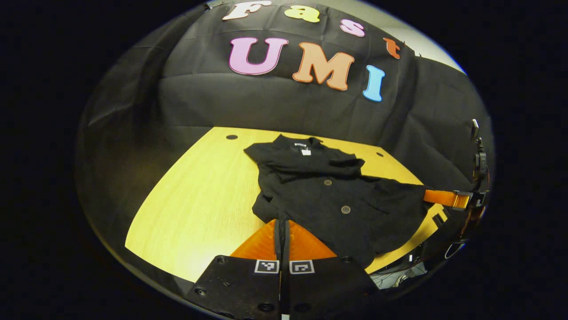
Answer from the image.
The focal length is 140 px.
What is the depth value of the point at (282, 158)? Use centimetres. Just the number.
39.3

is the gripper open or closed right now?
it looks closed

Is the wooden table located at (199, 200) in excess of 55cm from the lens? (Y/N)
N

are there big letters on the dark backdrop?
yes, there are

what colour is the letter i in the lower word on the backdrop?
the letter i is light blue.

